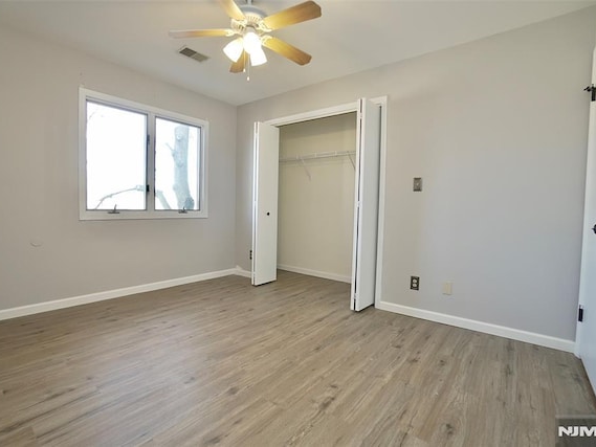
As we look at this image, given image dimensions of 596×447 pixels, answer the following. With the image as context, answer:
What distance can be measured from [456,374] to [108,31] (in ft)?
12.9

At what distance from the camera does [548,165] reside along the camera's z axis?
246 cm

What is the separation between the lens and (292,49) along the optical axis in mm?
2391

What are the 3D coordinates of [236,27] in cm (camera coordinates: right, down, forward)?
(-48, -151, 229)

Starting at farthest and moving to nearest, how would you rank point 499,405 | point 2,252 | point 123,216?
point 123,216 → point 2,252 → point 499,405

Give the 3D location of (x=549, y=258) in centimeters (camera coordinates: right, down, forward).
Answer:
(200, 28, 247)

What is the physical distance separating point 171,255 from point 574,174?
4.18 m

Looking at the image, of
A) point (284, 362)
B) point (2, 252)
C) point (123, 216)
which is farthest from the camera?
point (123, 216)

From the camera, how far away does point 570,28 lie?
238cm

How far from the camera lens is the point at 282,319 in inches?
113

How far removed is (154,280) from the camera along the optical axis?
3741mm

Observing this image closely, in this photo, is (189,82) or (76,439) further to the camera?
(189,82)

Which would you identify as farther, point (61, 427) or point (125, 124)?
point (125, 124)

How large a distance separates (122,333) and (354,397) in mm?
1937

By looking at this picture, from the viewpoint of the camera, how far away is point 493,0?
2.23 meters

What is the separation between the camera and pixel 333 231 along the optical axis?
4641 millimetres

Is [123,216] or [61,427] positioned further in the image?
[123,216]

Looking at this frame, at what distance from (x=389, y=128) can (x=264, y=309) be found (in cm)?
233

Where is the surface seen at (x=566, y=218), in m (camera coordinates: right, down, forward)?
(2.08, -0.04, 2.40)

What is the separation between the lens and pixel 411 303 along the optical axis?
3119mm

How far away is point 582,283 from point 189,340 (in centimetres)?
301

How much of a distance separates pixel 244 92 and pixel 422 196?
8.94 ft

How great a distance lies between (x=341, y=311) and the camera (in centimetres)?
317
